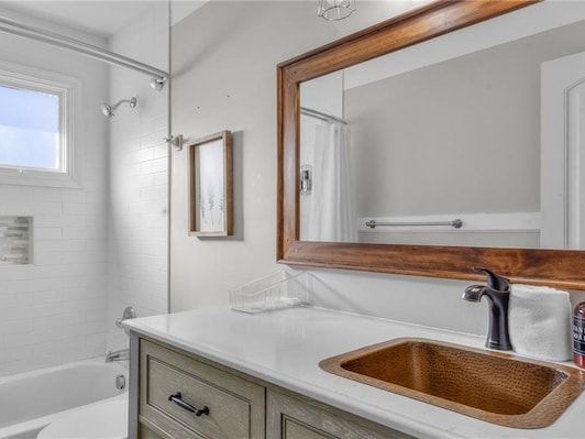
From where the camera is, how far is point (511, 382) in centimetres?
100

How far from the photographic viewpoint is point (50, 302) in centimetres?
274

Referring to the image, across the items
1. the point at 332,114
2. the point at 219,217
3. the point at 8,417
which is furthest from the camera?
the point at 8,417

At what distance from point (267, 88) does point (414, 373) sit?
1.25 m

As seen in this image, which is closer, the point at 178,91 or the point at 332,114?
the point at 332,114

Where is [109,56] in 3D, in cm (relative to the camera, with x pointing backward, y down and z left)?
(-221, -84, 95)

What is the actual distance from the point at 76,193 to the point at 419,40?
2.41 m

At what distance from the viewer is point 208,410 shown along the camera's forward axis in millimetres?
1112

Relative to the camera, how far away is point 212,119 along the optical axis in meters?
2.14

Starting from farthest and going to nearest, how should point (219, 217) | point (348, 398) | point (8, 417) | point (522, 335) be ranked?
1. point (8, 417)
2. point (219, 217)
3. point (522, 335)
4. point (348, 398)

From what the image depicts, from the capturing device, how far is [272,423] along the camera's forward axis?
0.94 m

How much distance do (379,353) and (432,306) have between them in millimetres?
295

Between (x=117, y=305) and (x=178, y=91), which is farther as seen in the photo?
(x=117, y=305)

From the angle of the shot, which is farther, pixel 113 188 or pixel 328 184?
pixel 113 188

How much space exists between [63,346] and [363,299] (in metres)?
2.25

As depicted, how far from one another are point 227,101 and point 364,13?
796 millimetres

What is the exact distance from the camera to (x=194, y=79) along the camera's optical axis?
227 cm

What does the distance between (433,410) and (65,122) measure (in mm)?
2922

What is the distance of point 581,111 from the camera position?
3.51 ft

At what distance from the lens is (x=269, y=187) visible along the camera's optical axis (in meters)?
1.83

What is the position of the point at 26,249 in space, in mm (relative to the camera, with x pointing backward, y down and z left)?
(-2705, 190, 1699)

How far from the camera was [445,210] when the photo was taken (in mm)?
1297

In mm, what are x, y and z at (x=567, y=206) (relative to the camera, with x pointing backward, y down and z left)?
(-1084, -32, -663)
